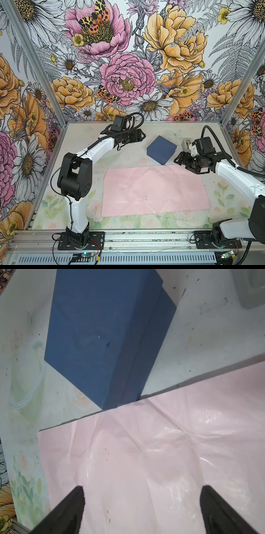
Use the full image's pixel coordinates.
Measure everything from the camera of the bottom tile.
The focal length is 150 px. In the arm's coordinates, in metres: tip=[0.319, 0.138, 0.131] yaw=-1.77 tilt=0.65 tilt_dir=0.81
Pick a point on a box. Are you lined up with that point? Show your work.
Box: pixel (99, 333)
Spot straight below the gripper: (190, 439)
Offset right in the image: about -0.078 m
Offset up in the image: about 0.115 m
Image right, in the arm's axes = (cos(yaw), sin(yaw)) = (cos(-1.77), sin(-1.77)) = (-0.198, -0.980)
Image up, in the arm's axes = (-sin(yaw), cos(yaw)) = (0.980, -0.198)
Move = offset right * image right + offset up * image up = -0.078 * (-0.198, -0.980) + 0.115 * (0.980, -0.198) = (0.128, 0.054) m
New position = tip + move = (0.319, 0.138) + (0.128, 0.054) = (0.447, 0.192) m
Length of the move = sqrt(0.128^2 + 0.054^2) = 0.139 m
Lined up (within 0.02 m)? 0.139 >= 0.02, so no
